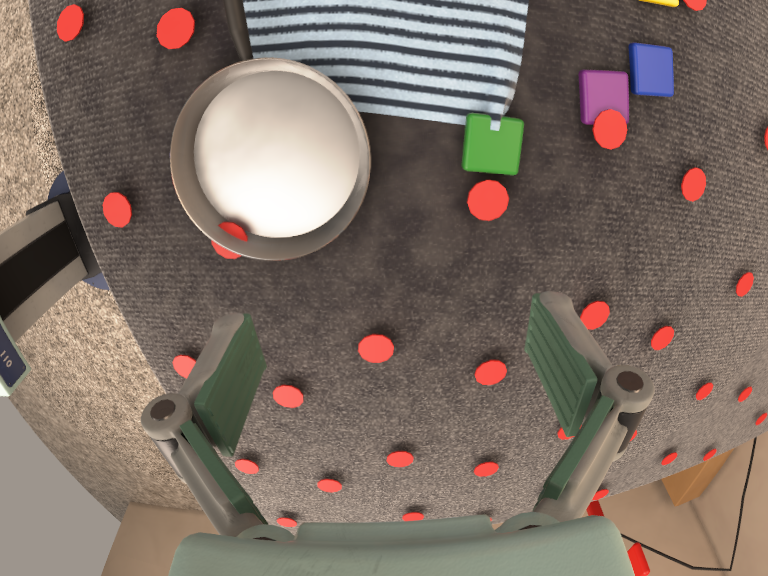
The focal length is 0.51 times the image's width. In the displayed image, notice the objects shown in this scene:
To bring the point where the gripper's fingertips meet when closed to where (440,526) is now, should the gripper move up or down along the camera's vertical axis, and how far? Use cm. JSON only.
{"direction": "down", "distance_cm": 2.3}

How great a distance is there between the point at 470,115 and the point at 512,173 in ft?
0.28

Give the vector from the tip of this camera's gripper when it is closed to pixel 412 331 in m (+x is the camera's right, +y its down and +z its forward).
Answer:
(0.039, 0.049, 0.444)

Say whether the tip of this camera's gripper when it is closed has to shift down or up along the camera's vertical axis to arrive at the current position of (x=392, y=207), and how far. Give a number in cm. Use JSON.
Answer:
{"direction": "up", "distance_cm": 11.6}

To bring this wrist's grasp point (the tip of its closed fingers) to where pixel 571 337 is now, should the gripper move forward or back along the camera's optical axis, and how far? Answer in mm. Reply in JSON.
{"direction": "back", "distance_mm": 32}

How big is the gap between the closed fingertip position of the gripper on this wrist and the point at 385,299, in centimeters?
41.6

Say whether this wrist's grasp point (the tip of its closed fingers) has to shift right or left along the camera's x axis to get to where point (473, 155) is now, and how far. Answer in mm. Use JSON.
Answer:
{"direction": "right", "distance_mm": 101}

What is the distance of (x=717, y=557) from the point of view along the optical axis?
4.238ft

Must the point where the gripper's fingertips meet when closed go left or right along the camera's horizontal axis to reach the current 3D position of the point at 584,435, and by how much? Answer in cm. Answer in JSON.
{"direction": "right", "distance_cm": 4.1}

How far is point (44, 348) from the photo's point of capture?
1539 millimetres

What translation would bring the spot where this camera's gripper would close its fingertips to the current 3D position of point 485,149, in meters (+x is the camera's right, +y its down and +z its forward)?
(0.115, -0.176, 0.292)

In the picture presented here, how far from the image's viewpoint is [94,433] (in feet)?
6.15

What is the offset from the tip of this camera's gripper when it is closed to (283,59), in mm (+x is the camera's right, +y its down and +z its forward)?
(-107, -252, 216)

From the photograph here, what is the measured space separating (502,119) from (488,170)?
0.209 feet

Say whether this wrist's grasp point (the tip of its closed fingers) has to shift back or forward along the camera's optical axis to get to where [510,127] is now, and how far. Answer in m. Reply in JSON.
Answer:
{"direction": "forward", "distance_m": 0.279}

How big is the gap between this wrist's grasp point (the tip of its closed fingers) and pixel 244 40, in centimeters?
36.8

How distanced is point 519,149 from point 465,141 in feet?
0.22

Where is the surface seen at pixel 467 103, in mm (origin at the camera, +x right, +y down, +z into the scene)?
(98, -216, 419)

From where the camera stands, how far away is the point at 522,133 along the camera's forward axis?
419mm

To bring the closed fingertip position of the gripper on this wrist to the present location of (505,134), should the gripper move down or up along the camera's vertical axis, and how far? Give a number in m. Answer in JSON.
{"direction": "up", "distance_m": 0.194}
